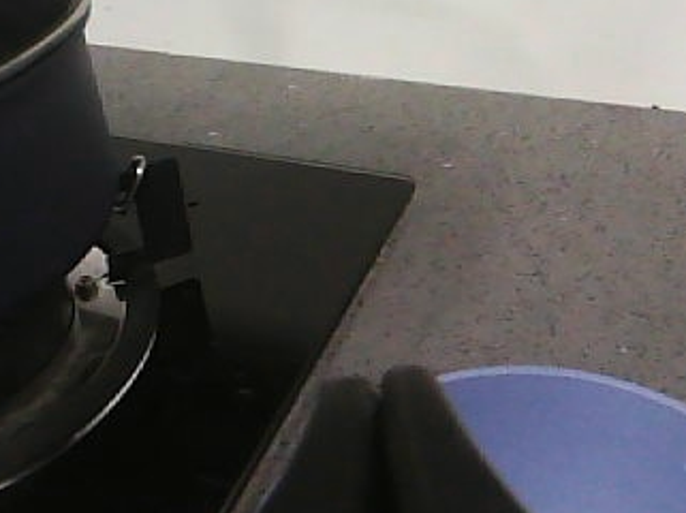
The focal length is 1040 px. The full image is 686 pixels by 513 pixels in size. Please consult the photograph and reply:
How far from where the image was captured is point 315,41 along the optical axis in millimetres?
600

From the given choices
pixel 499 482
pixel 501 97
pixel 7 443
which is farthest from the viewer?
pixel 501 97

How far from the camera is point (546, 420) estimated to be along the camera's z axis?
31.1 centimetres

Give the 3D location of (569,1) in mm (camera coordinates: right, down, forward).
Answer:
(117, -132, 529)

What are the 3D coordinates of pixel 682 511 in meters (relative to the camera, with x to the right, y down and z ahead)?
(0.095, 0.071, 0.298)

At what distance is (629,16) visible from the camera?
0.523 metres

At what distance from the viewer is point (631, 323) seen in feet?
1.391

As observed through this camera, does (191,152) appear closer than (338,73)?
Yes

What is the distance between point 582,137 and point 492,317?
0.145 meters

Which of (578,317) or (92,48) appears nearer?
(578,317)

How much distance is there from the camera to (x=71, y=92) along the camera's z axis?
352 mm

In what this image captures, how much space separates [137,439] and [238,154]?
189 millimetres

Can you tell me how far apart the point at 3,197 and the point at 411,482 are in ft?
0.892

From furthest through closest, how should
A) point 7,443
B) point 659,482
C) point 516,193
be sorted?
point 516,193 → point 7,443 → point 659,482

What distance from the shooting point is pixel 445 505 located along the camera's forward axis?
3.38 inches

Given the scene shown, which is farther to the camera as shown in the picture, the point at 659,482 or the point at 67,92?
the point at 67,92

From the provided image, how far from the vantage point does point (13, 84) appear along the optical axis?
0.321m

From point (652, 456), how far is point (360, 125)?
0.985 feet

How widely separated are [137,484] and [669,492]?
0.597 ft

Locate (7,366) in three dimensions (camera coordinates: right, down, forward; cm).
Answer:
(-12.2, 3.9, 39.3)

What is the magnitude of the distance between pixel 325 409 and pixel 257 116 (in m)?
0.484

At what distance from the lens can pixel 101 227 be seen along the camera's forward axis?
38.6 cm

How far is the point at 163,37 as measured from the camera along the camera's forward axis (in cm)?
63.4
